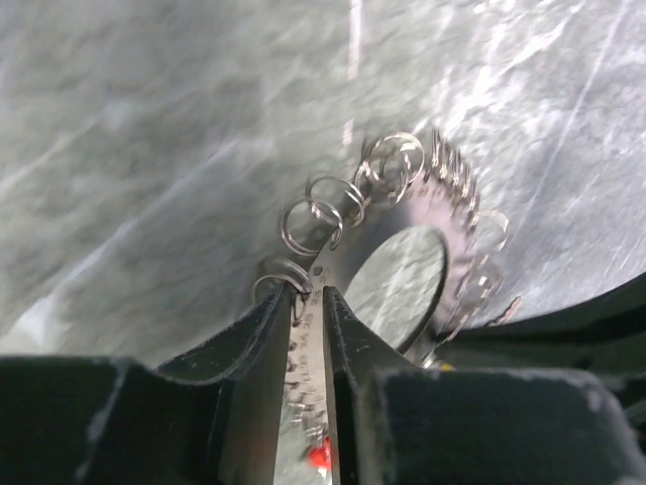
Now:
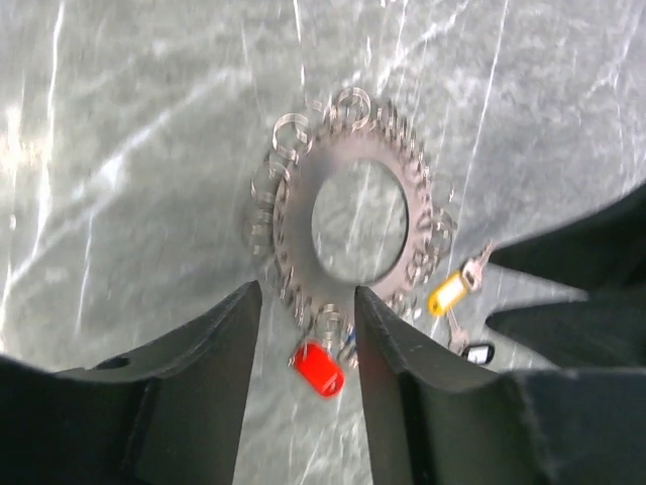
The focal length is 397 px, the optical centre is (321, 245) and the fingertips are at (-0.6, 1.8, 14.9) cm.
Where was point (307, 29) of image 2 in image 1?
[366, 60]
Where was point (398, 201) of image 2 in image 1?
[434, 278]
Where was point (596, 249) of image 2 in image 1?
out of view
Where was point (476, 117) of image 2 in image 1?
[545, 161]
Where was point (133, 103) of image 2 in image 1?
[70, 216]
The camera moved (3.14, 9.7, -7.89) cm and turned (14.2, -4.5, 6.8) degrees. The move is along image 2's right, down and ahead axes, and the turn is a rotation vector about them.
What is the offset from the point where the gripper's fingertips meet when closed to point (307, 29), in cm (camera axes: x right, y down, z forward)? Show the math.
In image 1: (366, 60)
Lens distortion: small
With the camera's turn undone = (366, 60) rotated by (-14.2, 4.5, -6.8) degrees = (378, 163)
Shift in y = 163 - 29 = 134 px
Pixels from centre = 163 - 245 = -82 px
Depth = (focal length · move down - pixels from centre · move ahead) / shift = (397 · 9.7 - (-82) · (-7.89)) / 134 = (3850.9 - 646.98) / 134 = 3203.92 / 134 = 23.9 cm
Right of the camera = (x - centre x) · depth / focal length = (307 - 321) · 23.9 / 397 = -0.8 cm
Down from the camera = (y - centre y) · depth / focal length = (29 - 245) · 23.9 / 397 = -13.0 cm
Offset = (right, down, depth) - fingertips = (-0.8, -13.0, 23.9) - (-0.6, 1.8, 14.9) = (-0.2, -14.8, 9.0) cm
Between the fingers? no
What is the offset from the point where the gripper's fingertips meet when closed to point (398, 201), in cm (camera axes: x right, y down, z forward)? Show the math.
In image 1: (434, 278)
Lens distortion: small
With the camera's turn undone = (434, 278) rotated by (-14.2, 4.5, -6.8) degrees = (485, 366)
Shift in y = 366 - 201 = 165 px
Pixels from centre = 366 - 245 = 121 px
Depth = (focal length · move down - pixels from centre · move ahead) / shift = (397 · 9.7 - 121 · (-7.89)) / 165 = (3850.9 - (-954.69)) / 165 = 4805.59 / 165 = 29.1 cm
Right of the camera = (x - centre x) · depth / focal length = (398 - 321) · 29.1 / 397 = 5.6 cm
Down from the camera = (y - centre y) · depth / focal length = (201 - 245) · 29.1 / 397 = -3.2 cm
Offset = (right, down, depth) - fingertips = (5.6, -3.2, 29.1) - (-0.6, 1.8, 14.9) = (6.2, -5.0, 14.2) cm
Between the fingers? no
